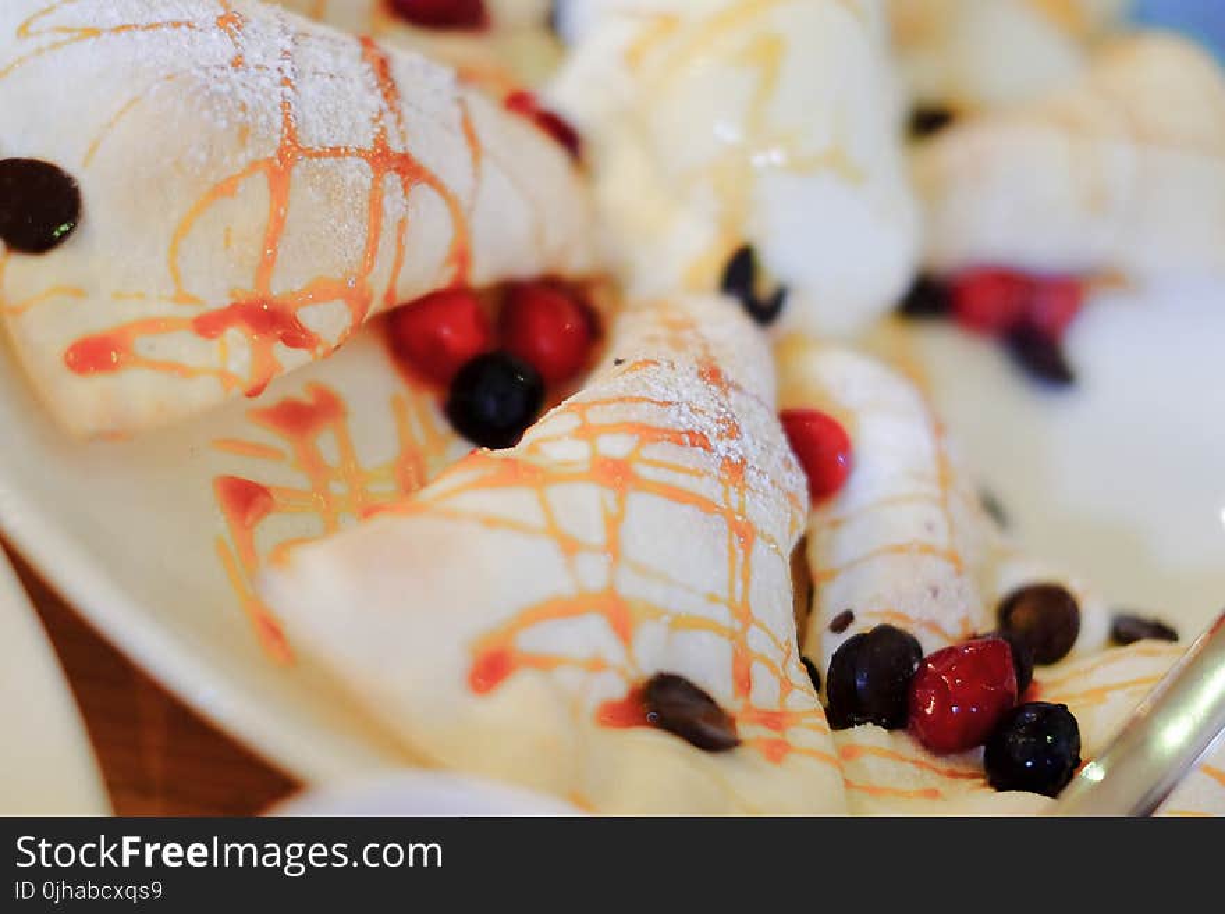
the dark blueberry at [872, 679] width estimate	1.2 cm.
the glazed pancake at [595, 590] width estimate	4.7 cm.
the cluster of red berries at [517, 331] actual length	2.4 cm.
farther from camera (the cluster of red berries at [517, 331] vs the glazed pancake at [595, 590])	The cluster of red berries.
